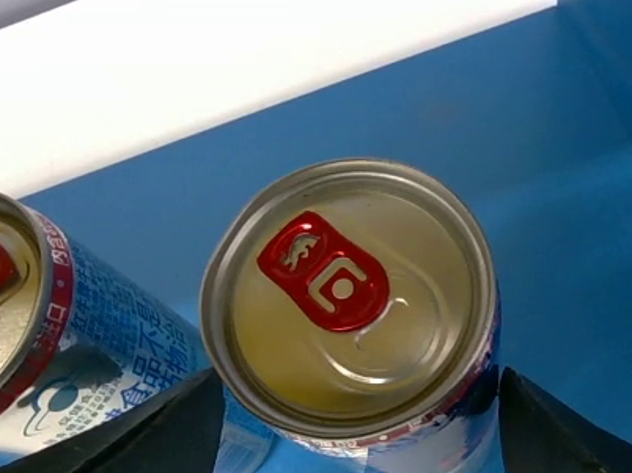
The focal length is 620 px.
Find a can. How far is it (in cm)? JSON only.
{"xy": [352, 305], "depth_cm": 9.8}
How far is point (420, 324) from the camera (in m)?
0.098
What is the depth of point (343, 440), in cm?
9.7
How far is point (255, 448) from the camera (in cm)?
22.3
